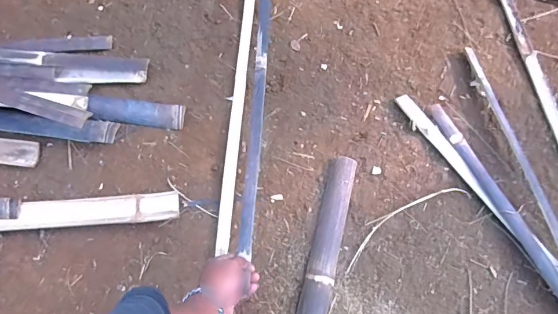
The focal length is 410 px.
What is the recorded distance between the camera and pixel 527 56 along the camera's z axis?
1.068 metres

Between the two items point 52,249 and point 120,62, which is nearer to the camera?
point 52,249

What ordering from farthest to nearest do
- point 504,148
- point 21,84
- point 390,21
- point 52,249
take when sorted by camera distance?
1. point 390,21
2. point 504,148
3. point 21,84
4. point 52,249

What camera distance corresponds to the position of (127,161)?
84.5 centimetres

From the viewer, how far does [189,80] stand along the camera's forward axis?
3.081ft

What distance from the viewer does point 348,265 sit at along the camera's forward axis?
0.806 metres

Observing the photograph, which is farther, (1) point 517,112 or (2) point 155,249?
(1) point 517,112

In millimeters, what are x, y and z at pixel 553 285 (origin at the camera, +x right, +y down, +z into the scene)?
(518, 246, 821)

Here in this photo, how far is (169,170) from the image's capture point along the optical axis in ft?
2.790

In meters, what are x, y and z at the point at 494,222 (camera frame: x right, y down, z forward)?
(0.436, 0.134, 0.872)

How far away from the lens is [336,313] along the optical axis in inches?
30.23

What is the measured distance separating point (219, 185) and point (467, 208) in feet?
1.708

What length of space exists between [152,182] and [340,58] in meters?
0.531

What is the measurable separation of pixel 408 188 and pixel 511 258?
0.240m

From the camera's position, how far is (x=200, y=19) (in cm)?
100.9

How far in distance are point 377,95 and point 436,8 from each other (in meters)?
0.325

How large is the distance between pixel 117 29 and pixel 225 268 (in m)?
0.665

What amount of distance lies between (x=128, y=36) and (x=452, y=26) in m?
0.806

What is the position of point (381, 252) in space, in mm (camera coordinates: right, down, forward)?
(200, 188, 825)

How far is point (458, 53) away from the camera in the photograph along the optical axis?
3.461 feet

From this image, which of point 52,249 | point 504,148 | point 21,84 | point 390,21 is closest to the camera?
point 52,249

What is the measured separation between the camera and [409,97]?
97.9 centimetres

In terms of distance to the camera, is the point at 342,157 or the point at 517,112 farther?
the point at 517,112
